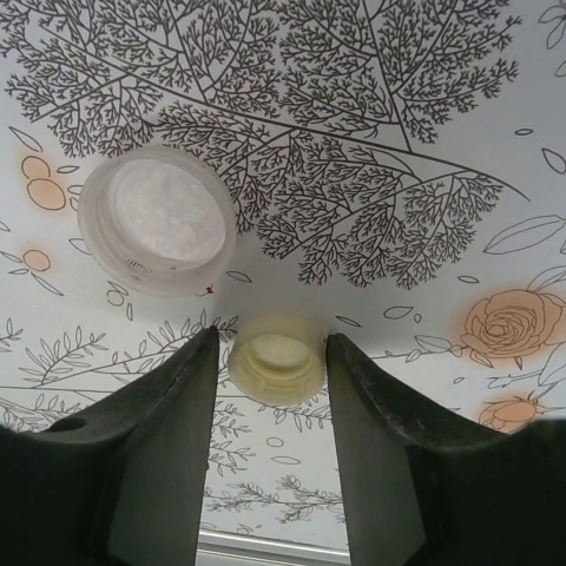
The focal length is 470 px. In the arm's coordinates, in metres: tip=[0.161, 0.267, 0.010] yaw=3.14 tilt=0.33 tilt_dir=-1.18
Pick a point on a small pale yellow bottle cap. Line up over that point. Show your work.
Small pale yellow bottle cap: pixel (278, 350)
Where the gripper would land: (271, 340)
Error right in the picture ≈ 0.004 m
Error up in the picture ≈ 0.001 m
Picture right, in the arm's axes = (cos(yaw), sin(yaw)) = (cos(3.14), sin(3.14)) = (-1.000, 0.002)
Picture up, in the arm's axes = (-sin(yaw), cos(yaw)) = (-0.002, -1.000)
Move = error right × picture right + error up × picture up = 0.004 × (-1.000, 0.002) + 0.001 × (-0.002, -1.000) = (-0.004, -0.001) m
Target = tip + move = (0.161, 0.267) + (-0.004, -0.001) = (0.157, 0.266) m
Length of the move = √((-0.004)² + (-0.001)²) = 0.004 m
Lined up to begin with (within 0.02 m)? 0.004 < 0.02, so yes
